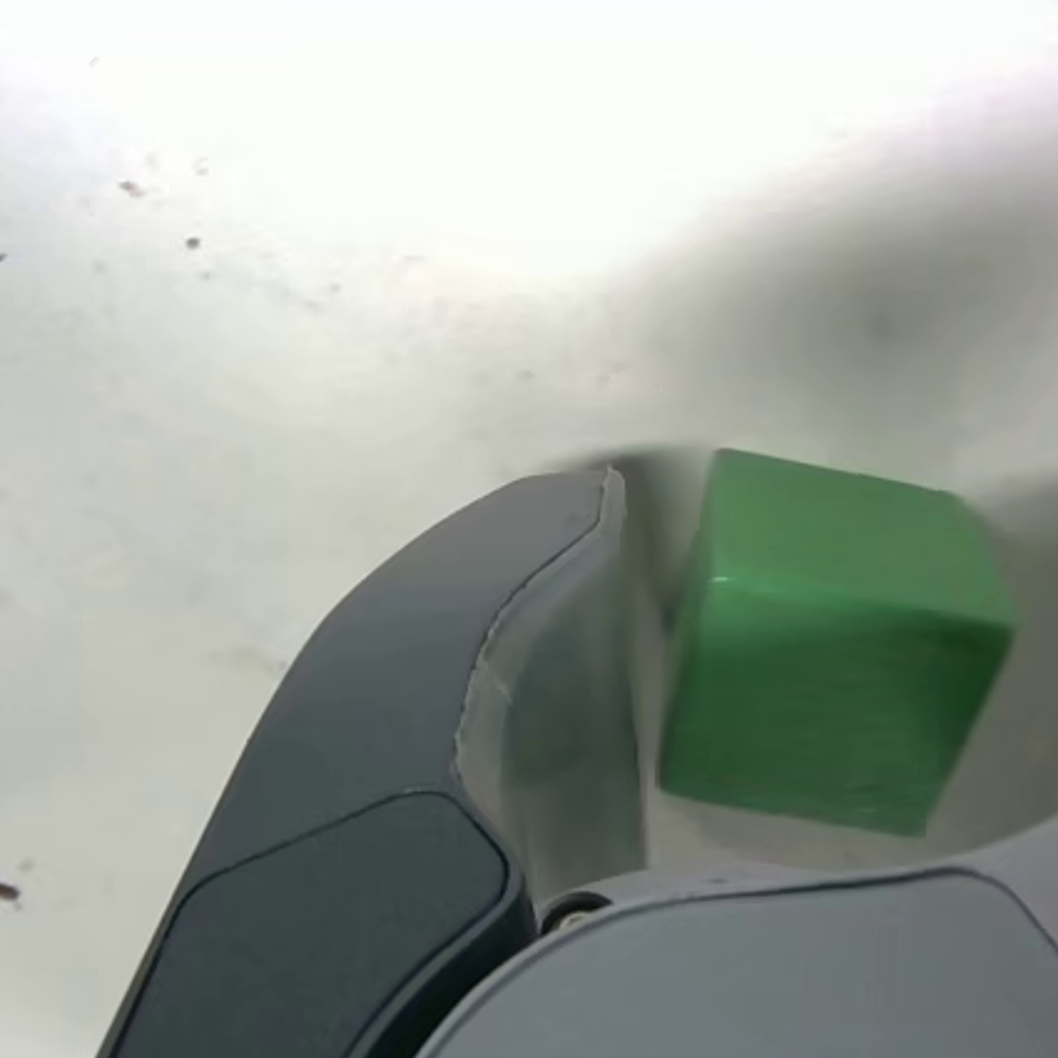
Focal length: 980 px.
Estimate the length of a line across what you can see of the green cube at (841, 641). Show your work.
True size ≈ 5.3 cm
Opposite edges: (808, 818), (873, 478)
Size in the image = √((873 − 808)² + (818 − 478)²) = 346 px
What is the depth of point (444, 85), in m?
0.13
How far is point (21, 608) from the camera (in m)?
0.19
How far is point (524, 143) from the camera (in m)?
0.14
